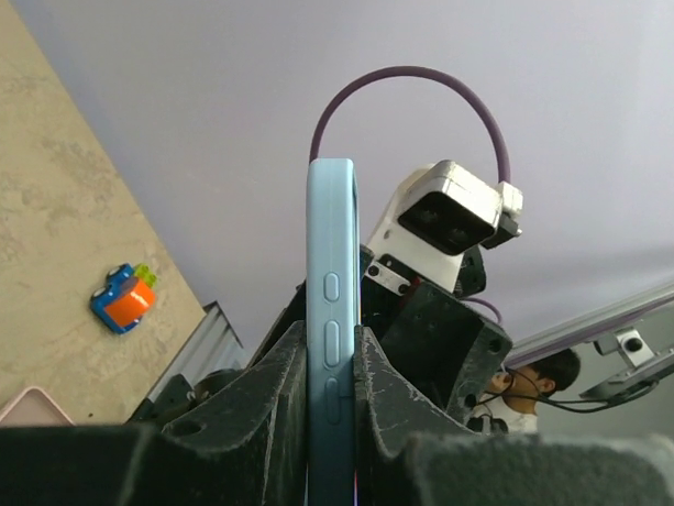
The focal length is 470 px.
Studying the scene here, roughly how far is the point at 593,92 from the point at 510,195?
22.27 inches

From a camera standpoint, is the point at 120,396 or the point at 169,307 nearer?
the point at 120,396

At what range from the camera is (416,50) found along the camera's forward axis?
27.39 inches

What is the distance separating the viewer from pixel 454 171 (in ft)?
0.758

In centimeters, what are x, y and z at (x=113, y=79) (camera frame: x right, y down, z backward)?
(-34.0, -26.4, -73.4)

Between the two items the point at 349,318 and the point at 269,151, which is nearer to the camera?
the point at 349,318

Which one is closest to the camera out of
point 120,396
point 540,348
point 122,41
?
point 120,396

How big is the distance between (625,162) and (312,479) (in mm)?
790

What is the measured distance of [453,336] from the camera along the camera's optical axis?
0.844 ft

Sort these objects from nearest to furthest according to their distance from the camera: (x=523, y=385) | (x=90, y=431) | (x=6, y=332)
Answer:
(x=90, y=431), (x=6, y=332), (x=523, y=385)

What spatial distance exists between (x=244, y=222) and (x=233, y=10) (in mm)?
320

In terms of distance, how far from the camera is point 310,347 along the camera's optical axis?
0.380ft

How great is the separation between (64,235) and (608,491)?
2.157 feet

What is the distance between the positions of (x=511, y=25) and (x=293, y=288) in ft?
1.769

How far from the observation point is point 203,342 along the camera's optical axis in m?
0.765

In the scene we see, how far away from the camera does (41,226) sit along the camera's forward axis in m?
0.558

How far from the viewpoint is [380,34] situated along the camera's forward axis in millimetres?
691

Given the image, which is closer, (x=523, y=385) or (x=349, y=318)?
(x=349, y=318)

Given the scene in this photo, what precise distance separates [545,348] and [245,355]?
533mm

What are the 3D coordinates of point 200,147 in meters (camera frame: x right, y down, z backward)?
(-0.216, -0.166, -0.760)

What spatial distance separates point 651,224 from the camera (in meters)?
0.743

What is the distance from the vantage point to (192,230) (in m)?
0.807

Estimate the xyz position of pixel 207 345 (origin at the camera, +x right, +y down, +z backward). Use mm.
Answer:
(-209, 150, -770)
